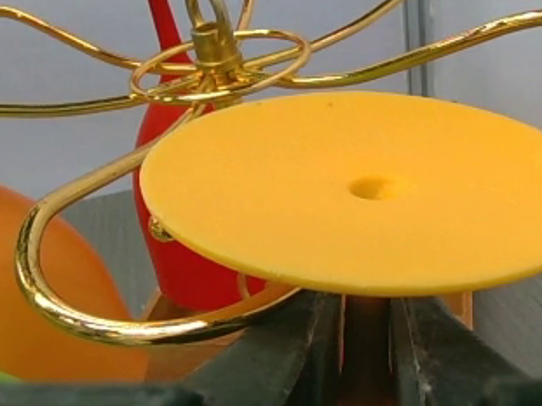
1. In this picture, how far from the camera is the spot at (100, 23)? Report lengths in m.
0.821 metres
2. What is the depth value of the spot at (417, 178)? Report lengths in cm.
11.6 centimetres
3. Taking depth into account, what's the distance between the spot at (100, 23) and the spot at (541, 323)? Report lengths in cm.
58.8 centimetres
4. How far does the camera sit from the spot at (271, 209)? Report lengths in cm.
10.7 centimetres
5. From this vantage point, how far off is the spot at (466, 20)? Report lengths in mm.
774 millimetres
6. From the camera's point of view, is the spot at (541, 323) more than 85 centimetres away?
no
